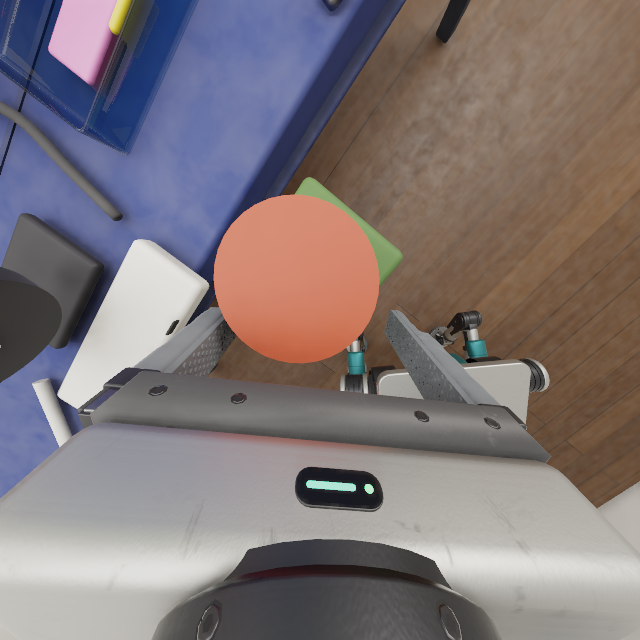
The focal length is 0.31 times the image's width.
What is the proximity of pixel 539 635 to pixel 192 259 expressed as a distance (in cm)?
33.6

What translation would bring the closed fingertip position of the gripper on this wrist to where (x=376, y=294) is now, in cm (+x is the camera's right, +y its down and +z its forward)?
(2.9, -0.7, -9.4)

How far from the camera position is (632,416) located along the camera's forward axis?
1.074 m

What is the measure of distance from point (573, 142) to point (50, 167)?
1453 mm

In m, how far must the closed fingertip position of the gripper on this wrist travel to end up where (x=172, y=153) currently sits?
0.246

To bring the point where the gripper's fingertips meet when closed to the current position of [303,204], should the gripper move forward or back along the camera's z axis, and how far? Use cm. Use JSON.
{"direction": "back", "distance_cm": 10.2}

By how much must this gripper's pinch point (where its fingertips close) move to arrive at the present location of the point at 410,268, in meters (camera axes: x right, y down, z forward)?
(0.391, -0.216, 0.762)

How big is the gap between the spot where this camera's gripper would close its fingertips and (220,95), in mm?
251

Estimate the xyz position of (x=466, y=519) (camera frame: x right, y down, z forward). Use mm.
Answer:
(30, 41, 46)

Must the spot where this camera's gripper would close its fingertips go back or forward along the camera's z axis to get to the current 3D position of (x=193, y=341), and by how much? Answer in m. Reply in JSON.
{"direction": "back", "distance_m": 0.094}

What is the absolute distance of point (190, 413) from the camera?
0.062m

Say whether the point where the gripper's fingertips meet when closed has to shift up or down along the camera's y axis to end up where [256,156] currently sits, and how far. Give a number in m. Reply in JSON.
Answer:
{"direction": "up", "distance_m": 0.172}

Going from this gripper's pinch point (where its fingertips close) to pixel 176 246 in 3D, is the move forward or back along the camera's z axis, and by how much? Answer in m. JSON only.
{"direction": "forward", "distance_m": 0.066}

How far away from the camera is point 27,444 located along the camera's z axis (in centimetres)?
36.6

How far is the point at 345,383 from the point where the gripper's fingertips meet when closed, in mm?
489

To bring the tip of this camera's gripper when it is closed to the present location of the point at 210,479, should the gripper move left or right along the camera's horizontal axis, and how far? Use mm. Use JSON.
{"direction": "left", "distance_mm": 23}

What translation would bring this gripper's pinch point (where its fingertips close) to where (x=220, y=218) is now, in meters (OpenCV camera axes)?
(-0.117, -0.113, 0.055)

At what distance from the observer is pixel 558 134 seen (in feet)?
2.709

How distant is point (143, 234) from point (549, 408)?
64.83 inches

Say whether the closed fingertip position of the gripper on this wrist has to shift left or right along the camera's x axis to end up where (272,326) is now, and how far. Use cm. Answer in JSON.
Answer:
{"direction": "left", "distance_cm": 2.6}
